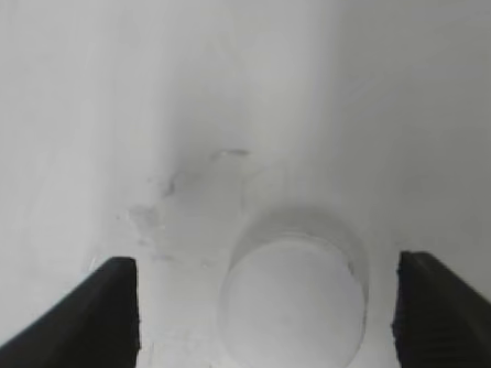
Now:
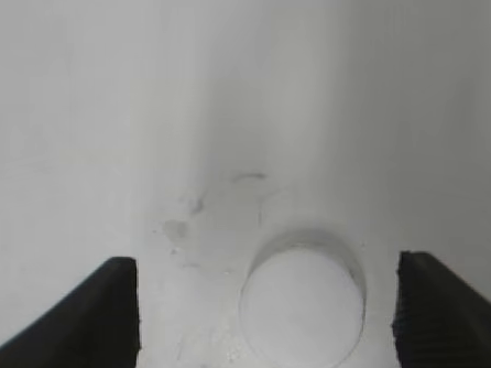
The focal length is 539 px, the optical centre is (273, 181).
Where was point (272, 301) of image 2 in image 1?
[257, 300]
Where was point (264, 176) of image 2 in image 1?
[247, 153]
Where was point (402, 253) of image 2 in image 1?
on the gripper
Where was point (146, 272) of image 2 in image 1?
hidden
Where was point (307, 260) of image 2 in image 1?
[299, 252]
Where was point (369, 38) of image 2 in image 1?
out of view
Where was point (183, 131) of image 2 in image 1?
[150, 99]
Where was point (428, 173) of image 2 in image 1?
[444, 149]
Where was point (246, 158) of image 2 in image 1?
[225, 131]
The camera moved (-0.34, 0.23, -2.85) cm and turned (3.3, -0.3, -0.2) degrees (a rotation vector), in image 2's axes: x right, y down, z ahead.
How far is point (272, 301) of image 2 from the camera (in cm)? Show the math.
Match in image 1: (257, 300)
Lens distortion: small
Corrected for the turn = (257, 300) rotated by (-3.3, 0.3, 0.2) degrees = (259, 333)
Parallax in y = 333 - 301 = 32 px
Pixels from centre = 333 - 181 = 152 px
Depth = (focal length × move down - pixels from centre × move ahead) / parallax = (539 × 0.23 - 152 × (-2.85)) / 32 = (123.97 - (-433.2)) / 32 = 557.17 / 32 = 17.4 cm
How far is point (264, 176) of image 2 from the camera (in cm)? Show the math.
Match in image 1: (247, 153)
Lens distortion: small
Corrected for the turn = (247, 153) rotated by (-3.3, 0.3, 0.2) degrees = (250, 184)
Parallax in x = 250 - 264 = -14 px
Pixels from centre = 250 - 273 = -23 px
Depth = (focal length × move right - pixels from centre × move ahead) / parallax = (539 × (-0.34) - (-23) × (-2.85)) / (-14) = (-183.26 - 65.55) / (-14) = -248.81 / (-14) = 17.8 cm
